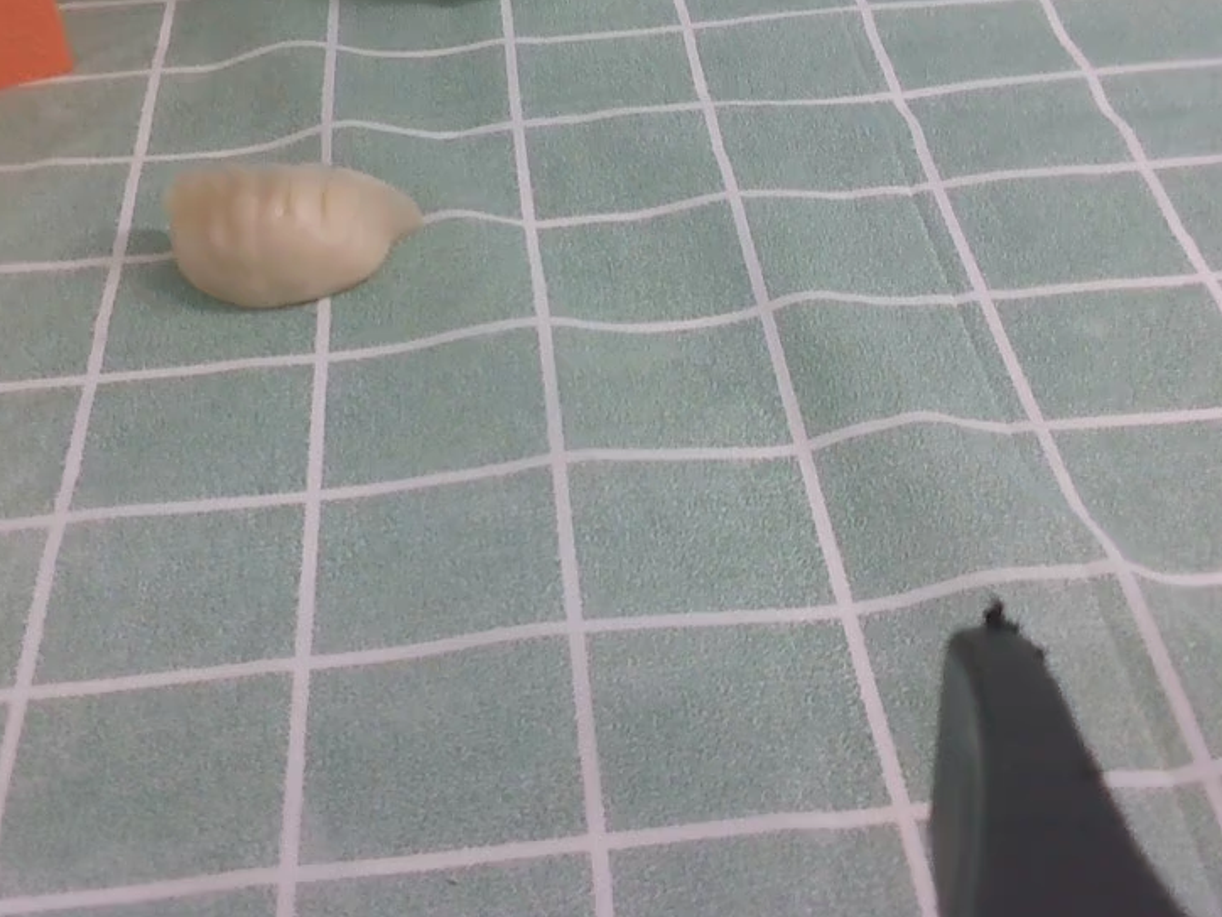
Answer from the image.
Query: Test: the pale dumpling at [287, 228] width greater than 2.9 inches? Return JSON.
Result: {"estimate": false}
Query: How long would the pale dumpling at [287, 228] be if I held it up to a ruler in inches? Return JSON.
Result: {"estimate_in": 2.1}
Query: How much distance separates the camera from the pale dumpling at [287, 228] in inches? Return JSON.
Result: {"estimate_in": 12.9}
